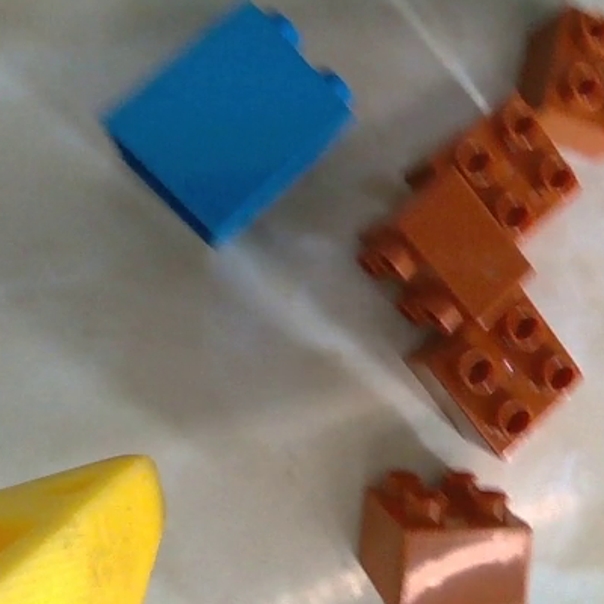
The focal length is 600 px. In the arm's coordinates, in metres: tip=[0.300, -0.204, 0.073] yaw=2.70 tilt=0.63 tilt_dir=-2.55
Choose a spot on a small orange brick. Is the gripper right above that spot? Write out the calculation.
Small orange brick: at (446, 544)
Spot straight below the gripper: (311, 424)
Offset right in the image ≈ 0.022 m
Offset up in the image ≈ -0.022 m
Image right, in the arm's axes = (cos(yaw), sin(yaw)) = (cos(2.70), sin(2.70)) = (-0.904, 0.427)
Image up, in the arm's axes = (-sin(yaw), cos(yaw)) = (-0.427, -0.904)
Move = offset right * image right + offset up * image up = 0.022 * (-0.904, 0.427) + (-0.022) * (-0.427, -0.904) = (-0.010, 0.029) m
New position = tip + move = (0.300, -0.204) + (-0.010, 0.029) = (0.290, -0.175) m
Distance to move = sqrt((-0.010)^2 + 0.029^2) = 0.031 m
Lined up (within 0.02 m)? 0.031 >= 0.02, so no
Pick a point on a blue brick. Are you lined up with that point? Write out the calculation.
Blue brick: at (225, 118)
Spot straight below the gripper: (311, 424)
Offset right in the image ≈ -0.026 m
Offset up in the image ≈ 0.066 m
Image right, in the arm's axes = (cos(yaw), sin(yaw)) = (cos(2.70), sin(2.70)) = (-0.904, 0.427)
Image up, in the arm's axes = (-sin(yaw), cos(yaw)) = (-0.427, -0.904)
Move = offset right * image right + offset up * image up = -0.026 * (-0.904, 0.427) + 0.066 * (-0.427, -0.904) = (-0.005, -0.071) m
New position = tip + move = (0.300, -0.204) + (-0.005, -0.071) = (0.295, -0.275) m
Distance to move = sqrt((-0.005)^2 + (-0.071)^2) = 0.071 m
Lined up (within 0.02 m)? 0.071 >= 0.02, so no
